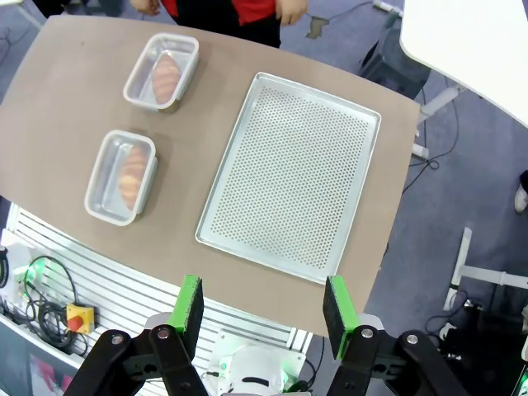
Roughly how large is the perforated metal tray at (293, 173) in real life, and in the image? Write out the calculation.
True span ≈ 41.3 cm
Opposite edges: (261, 264), (321, 90)
Apparent span = √((321 − 261)² + (264 − 90)²) = 184 px
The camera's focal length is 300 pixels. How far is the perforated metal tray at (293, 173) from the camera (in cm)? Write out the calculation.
Depth = focal length × true span / apparent span = 300 × 41.3 / 184 = 67.3 cm
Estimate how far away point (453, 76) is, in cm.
66.8
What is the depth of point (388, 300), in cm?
149.8
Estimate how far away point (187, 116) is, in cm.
64.6
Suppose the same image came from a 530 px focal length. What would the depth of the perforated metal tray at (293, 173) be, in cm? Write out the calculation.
Depth = focal length × true span / apparent span = 530 × 41.3 / 184 = 119.0 cm
